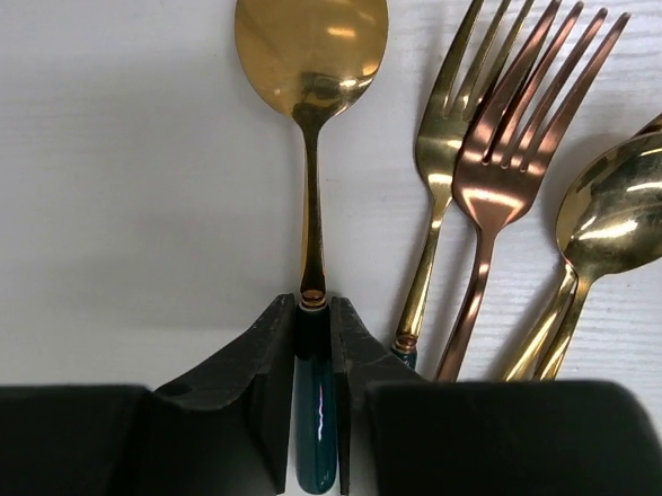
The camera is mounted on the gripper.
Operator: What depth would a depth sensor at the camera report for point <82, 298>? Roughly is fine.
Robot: ~152 millimeters.
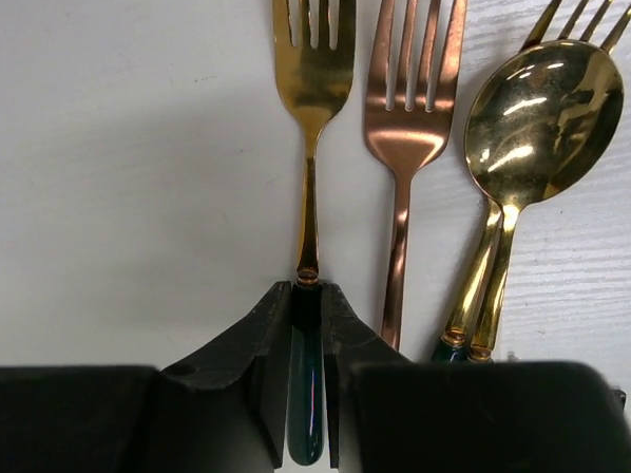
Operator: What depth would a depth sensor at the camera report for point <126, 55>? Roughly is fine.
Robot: ~131 millimeters.
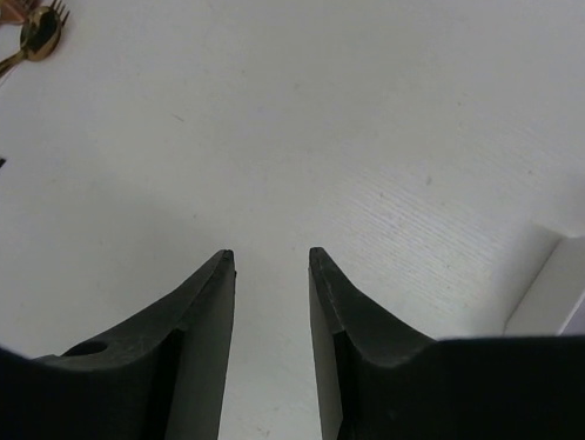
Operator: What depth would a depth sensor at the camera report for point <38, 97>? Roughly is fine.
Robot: ~377 millimeters.
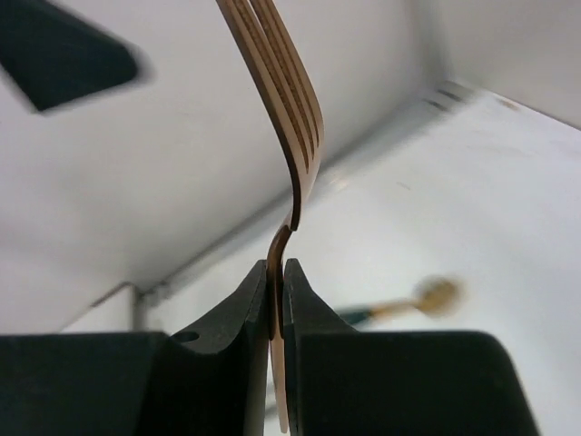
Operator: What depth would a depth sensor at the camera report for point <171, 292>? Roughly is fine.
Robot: ~673 millimeters.
